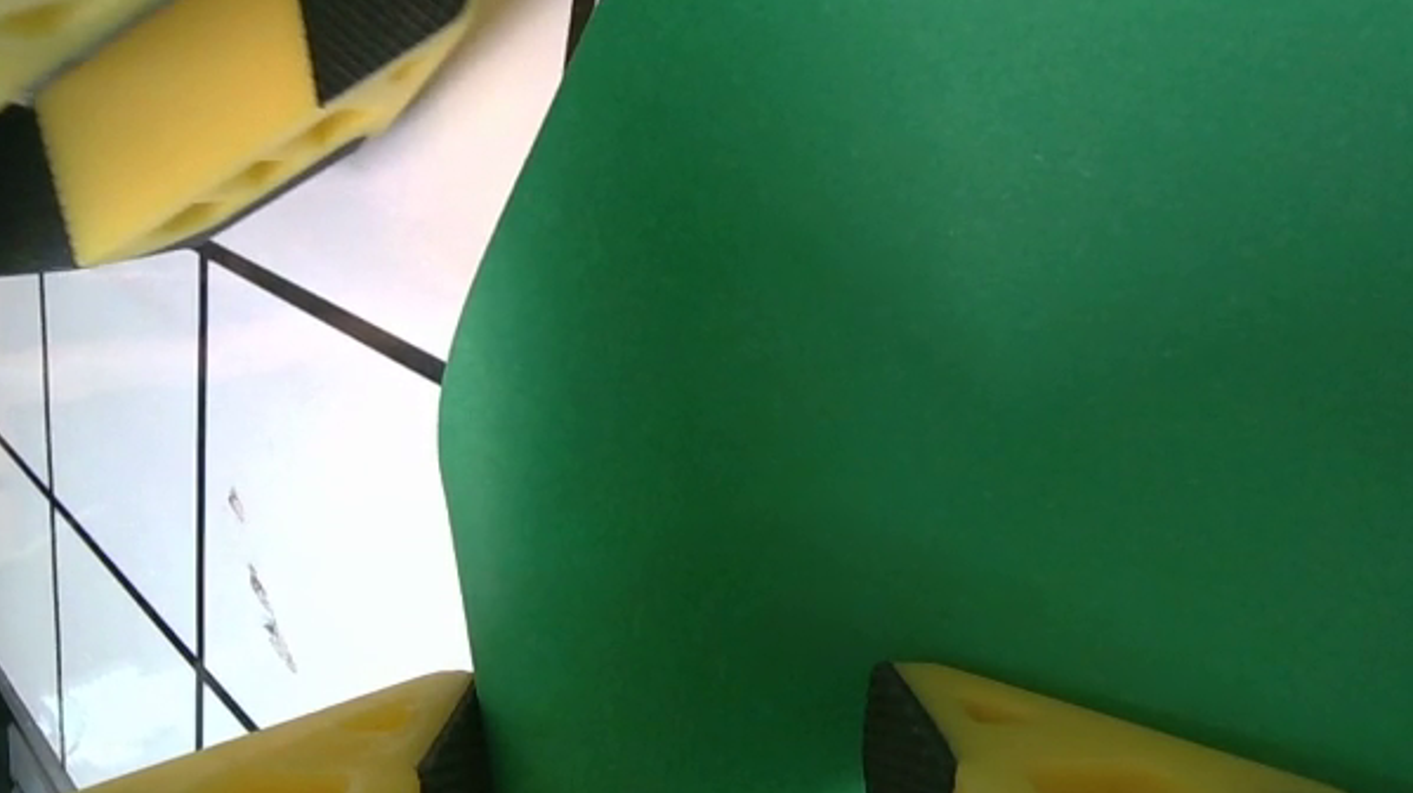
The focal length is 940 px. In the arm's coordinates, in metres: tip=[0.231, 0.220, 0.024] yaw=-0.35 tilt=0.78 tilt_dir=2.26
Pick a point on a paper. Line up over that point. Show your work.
Paper: at (973, 270)
Spot straight below the gripper: (704, 706)
Error right in the image ≈ 0.024 m
Error up in the image ≈ 0.044 m
Image right, in the arm's axes = (cos(yaw), sin(yaw)) = (cos(-0.35), sin(-0.35)) = (0.939, -0.343)
Image up, in the arm's axes = (-sin(yaw), cos(yaw)) = (0.343, 0.939)
Move = error right · image right + error up · image up = 0.024 · (0.939, -0.343) + 0.044 · (0.343, 0.939) = (0.038, 0.033) m
New position = tip + move = (0.231, 0.220) + (0.038, 0.033) = (0.269, 0.253) m
Distance to move = √(0.038² + 0.033²) = 0.050 m
Lined up before the move (within 0.02 m)? 0.050 ≥ 0.02, so no
